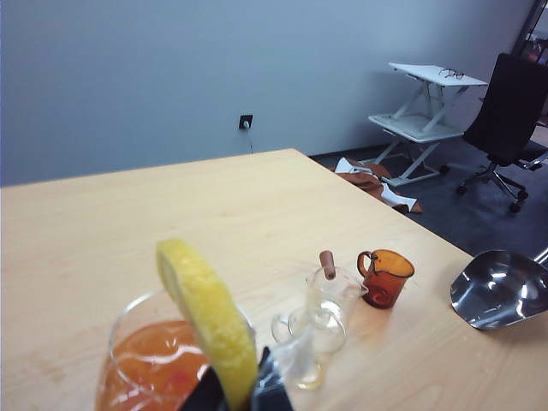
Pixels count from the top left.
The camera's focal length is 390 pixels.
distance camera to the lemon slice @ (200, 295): 86 mm
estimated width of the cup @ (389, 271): 68 mm
